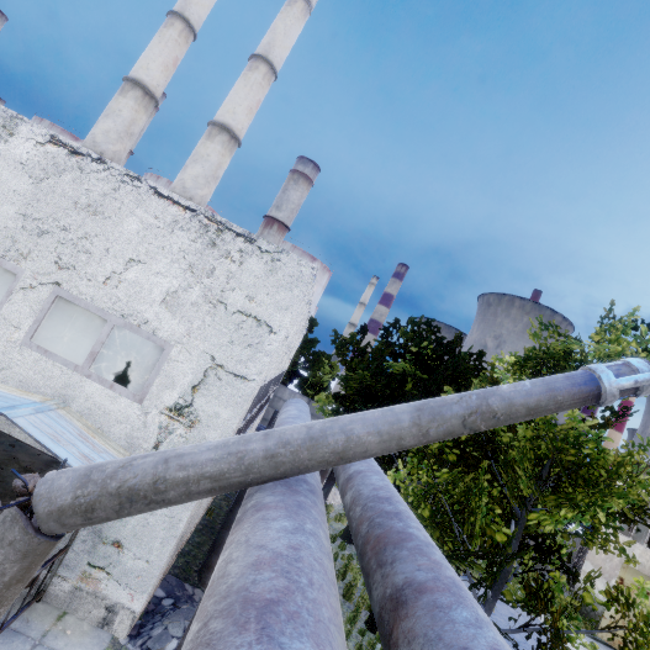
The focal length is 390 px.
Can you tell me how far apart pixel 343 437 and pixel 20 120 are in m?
10.0

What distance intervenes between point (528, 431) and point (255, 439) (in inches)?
291

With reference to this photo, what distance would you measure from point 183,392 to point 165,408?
1.48ft

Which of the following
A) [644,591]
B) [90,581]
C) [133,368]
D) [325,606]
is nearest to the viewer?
[325,606]

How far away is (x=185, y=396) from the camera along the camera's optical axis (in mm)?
7944

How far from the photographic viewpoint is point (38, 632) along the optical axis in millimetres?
6864

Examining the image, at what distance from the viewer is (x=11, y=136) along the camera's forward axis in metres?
8.18

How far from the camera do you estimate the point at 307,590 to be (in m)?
1.43

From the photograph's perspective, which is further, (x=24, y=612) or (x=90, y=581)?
(x=90, y=581)

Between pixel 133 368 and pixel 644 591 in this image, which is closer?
pixel 644 591

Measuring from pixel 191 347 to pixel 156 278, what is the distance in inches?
63.4

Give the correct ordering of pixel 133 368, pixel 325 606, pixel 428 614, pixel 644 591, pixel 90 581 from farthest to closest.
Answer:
pixel 133 368 → pixel 90 581 → pixel 644 591 → pixel 428 614 → pixel 325 606

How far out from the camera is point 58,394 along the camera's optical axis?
25.6 feet

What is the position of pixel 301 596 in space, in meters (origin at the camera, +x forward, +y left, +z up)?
(1.37, 0.08, -0.93)

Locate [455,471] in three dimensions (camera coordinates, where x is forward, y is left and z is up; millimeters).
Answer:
(6529, -2148, -2408)

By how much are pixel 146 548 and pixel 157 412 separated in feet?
8.34

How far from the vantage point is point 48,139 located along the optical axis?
822cm

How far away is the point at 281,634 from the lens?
3.80ft

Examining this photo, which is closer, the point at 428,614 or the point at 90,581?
the point at 428,614

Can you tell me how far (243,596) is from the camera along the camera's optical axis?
1334 millimetres

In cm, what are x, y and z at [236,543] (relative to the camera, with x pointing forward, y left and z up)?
(182, 40, -99)

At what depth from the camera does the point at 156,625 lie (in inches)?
311

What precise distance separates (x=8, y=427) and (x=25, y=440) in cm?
43
